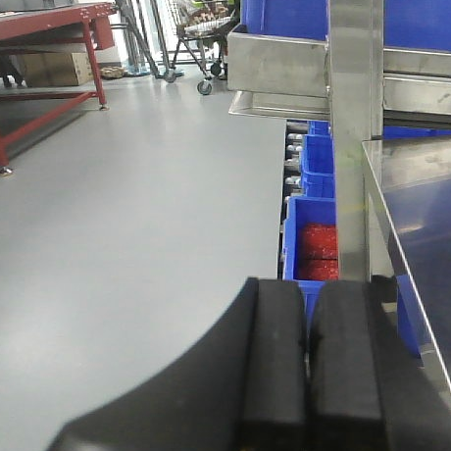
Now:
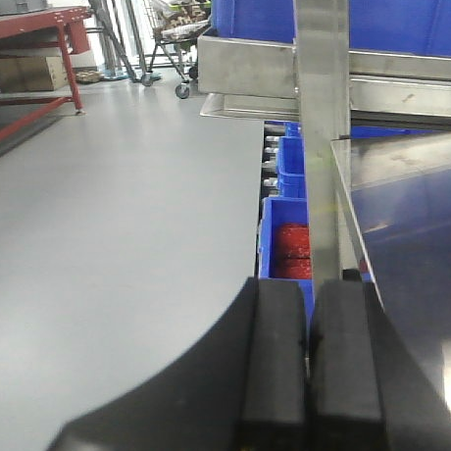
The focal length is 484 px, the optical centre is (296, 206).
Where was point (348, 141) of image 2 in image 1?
[380, 142]
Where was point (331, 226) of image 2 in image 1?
[360, 229]
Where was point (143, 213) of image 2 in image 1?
[165, 209]
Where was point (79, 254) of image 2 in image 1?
[102, 248]
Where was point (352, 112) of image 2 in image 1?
[385, 111]
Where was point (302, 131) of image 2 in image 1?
[333, 131]
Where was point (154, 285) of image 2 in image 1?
[175, 281]
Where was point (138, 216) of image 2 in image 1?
[160, 211]
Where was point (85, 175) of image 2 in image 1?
[109, 170]
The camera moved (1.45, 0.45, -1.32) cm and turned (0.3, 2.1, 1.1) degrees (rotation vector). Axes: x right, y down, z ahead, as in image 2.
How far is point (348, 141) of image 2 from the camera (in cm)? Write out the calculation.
Match in image 1: (380, 142)
Lens distortion: small
Corrected for the turn = (380, 142) rotated by (-0.3, -2.1, -1.1) degrees = (361, 144)
Parallax in x = 361 - 348 = 13 px
Pixels from centre = 361 - 296 = 65 px
Depth = (focal length · move right - pixels from centre · move ahead) / parallax = (484 · 1.45 - 65 · (-1.32)) / 13 = (701.8 - (-85.8)) / 13 = 787.6 / 13 = 60.6 cm
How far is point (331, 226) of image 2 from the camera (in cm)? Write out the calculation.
Match in image 1: (360, 229)
Lens distortion: small
Corrected for the turn = (360, 229) rotated by (-0.3, -2.1, -1.1) degrees = (342, 230)
Parallax in x = 342 - 331 = 11 px
Pixels from centre = 342 - 296 = 46 px
Depth = (focal length · move right - pixels from centre · move ahead) / parallax = (484 · 1.45 - 46 · (-1.32)) / 11 = (701.8 - (-60.72)) / 11 = 762.52 / 11 = 69.3 cm
